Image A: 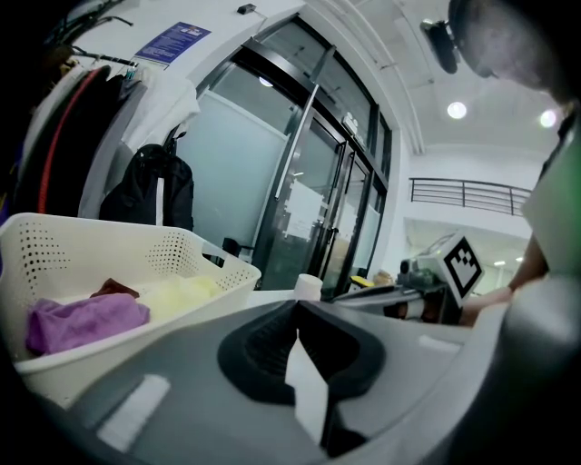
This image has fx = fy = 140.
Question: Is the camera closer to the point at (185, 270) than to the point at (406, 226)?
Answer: Yes.

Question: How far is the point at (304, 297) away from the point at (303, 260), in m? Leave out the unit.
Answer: 1.21

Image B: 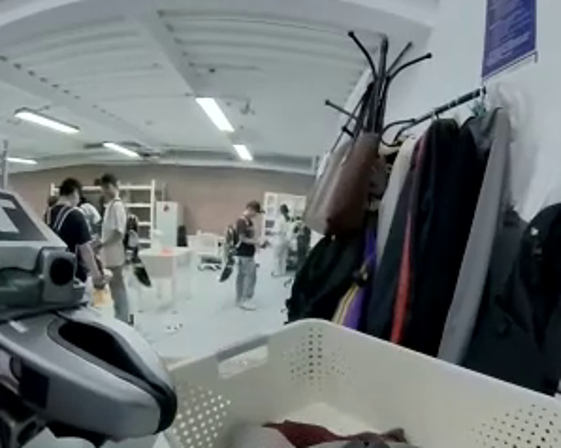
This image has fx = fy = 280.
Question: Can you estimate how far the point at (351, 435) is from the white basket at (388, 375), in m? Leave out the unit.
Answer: 0.10

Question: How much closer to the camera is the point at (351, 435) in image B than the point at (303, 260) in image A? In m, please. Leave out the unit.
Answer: 1.32

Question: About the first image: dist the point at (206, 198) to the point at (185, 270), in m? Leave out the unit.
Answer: 0.84

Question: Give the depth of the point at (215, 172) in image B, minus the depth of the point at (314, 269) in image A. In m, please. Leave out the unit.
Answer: 3.94

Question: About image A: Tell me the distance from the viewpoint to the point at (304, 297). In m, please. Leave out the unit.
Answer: 0.42

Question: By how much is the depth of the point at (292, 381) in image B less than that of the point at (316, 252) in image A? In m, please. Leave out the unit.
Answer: 1.34

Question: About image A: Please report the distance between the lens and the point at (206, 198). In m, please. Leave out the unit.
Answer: 0.93

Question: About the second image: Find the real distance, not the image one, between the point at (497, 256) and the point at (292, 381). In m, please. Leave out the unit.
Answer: 0.45

